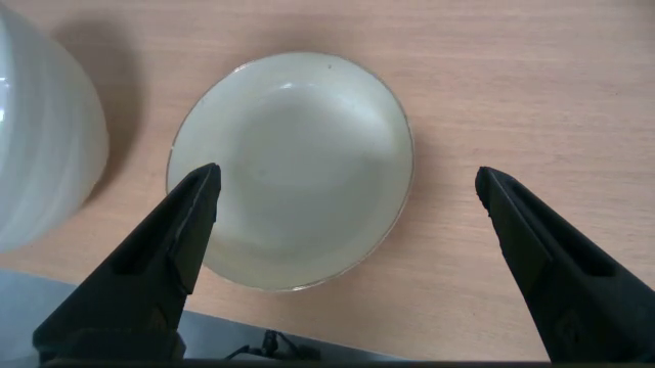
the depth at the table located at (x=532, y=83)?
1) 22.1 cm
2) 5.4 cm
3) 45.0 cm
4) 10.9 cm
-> 1
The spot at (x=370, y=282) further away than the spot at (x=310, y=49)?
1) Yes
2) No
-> 2
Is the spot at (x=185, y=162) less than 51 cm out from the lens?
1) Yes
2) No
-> 1
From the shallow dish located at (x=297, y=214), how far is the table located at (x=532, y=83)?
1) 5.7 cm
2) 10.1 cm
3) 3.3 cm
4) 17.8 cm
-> 4
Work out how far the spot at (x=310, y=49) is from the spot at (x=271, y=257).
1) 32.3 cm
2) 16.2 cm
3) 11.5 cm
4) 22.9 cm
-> 2
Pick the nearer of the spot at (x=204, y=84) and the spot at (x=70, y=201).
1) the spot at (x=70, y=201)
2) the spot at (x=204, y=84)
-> 1
